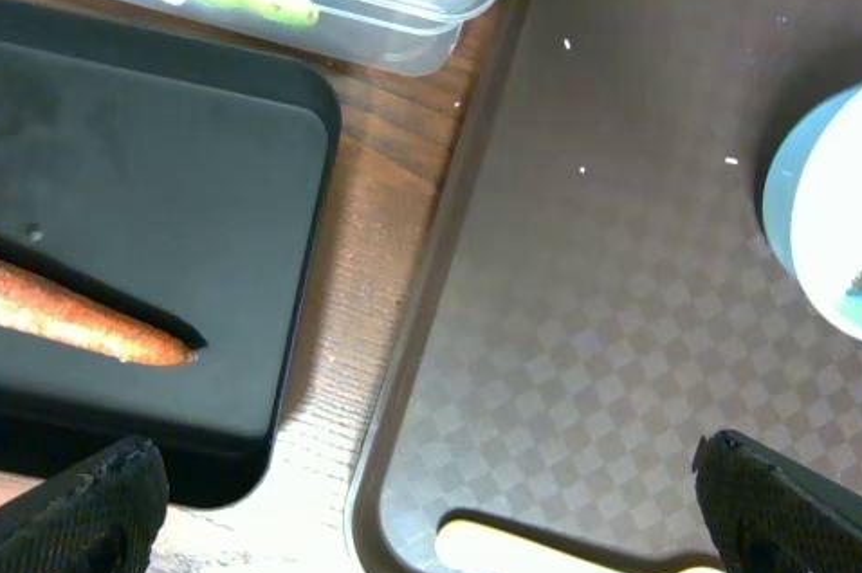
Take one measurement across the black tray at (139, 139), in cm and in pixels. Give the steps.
Physical size: about 20.3 cm
Opposite edges: (2, 468), (98, 21)
Size in the image = sqrt((98 - 2)^2 + (468 - 21)^2) = 457 px
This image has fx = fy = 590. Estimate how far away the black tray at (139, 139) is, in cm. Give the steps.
Depth = focal length * physical size / size in the image = 590 * 20.3 / 457 = 26.2 cm
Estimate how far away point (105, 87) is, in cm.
27.5
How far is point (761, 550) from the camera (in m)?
0.076
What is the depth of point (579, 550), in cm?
28.2
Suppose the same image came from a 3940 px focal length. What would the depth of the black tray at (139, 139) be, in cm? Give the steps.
Depth = focal length * physical size / size in the image = 3940 * 20.3 / 457 = 175.0 cm
